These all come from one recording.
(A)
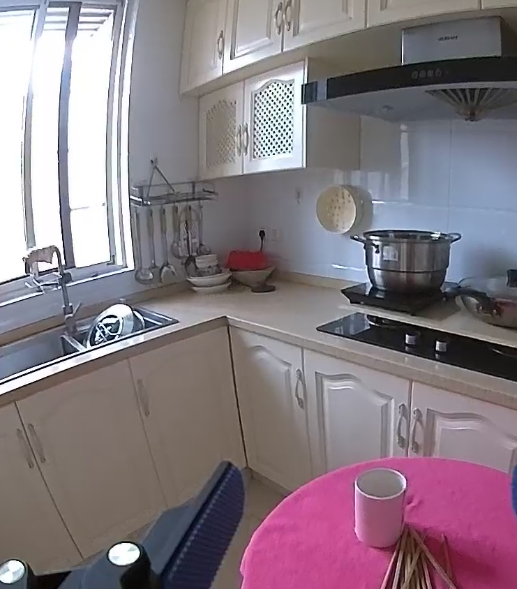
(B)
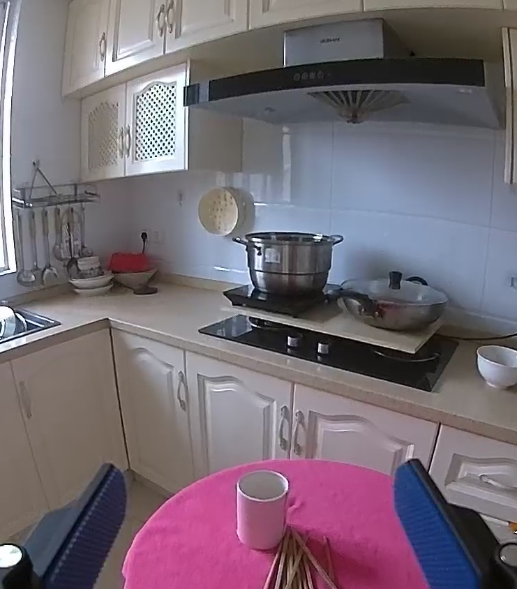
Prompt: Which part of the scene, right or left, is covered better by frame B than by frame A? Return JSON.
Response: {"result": "right"}

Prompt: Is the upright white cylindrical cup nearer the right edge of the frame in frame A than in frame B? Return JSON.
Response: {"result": "yes"}

